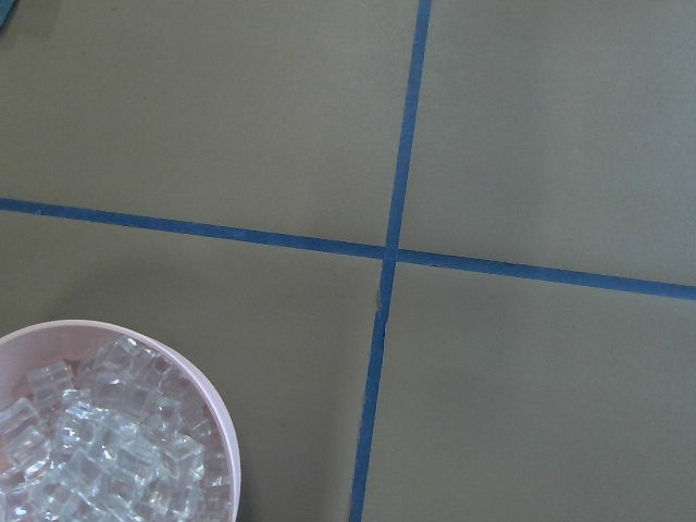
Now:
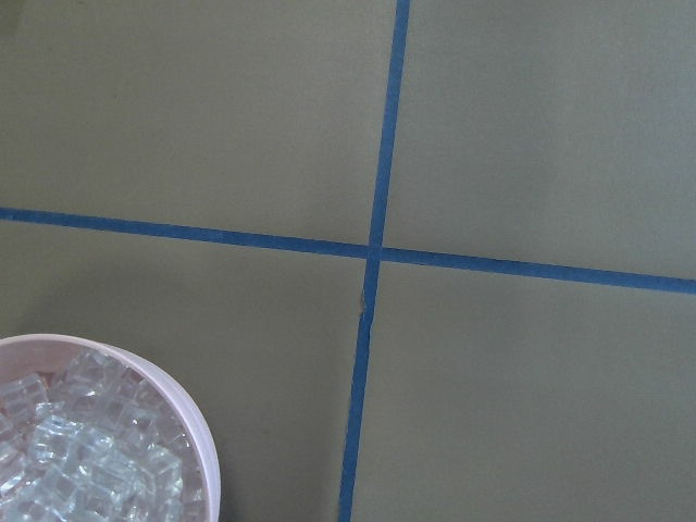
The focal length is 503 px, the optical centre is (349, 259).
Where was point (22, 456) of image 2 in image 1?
[47, 440]
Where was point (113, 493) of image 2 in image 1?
[137, 476]
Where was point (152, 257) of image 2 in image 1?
[176, 253]
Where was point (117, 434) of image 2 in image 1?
[142, 420]
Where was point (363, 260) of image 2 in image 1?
[380, 261]
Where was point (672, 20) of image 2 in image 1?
[678, 40]
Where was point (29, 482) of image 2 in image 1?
[54, 466]
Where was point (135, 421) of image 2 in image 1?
[160, 408]
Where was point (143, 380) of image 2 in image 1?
[168, 368]
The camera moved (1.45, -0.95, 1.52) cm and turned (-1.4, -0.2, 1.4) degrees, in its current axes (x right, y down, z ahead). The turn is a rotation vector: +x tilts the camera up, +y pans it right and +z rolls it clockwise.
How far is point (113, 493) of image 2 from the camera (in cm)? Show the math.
Same point in image 1: (137, 476)
Lens distortion: small
Without the rotation = (137, 476) rotated by (1.4, 0.2, -1.4) degrees = (146, 466)
Disparity in x = 146 - 113 = 33 px
Pixels from centre = 146 - 349 = -203 px
Depth = (focal length · move right - pixels from centre · move ahead) / disparity = (503 · 1.45 - (-203) · 1.52) / 33 = (729.35 - (-308.56)) / 33 = 1037.91 / 33 = 31.5 cm
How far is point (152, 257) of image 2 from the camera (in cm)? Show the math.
Same point in image 1: (176, 253)
Lens distortion: small
Without the rotation = (176, 253) rotated by (1.4, 0.2, -1.4) degrees = (178, 245)
Disparity in x = 178 - 152 = 26 px
Pixels from centre = 178 - 349 = -171 px
Depth = (focal length · move right - pixels from centre · move ahead) / disparity = (503 · 1.45 - (-171) · 1.52) / 26 = (729.35 - (-259.92)) / 26 = 989.27 / 26 = 38.0 cm
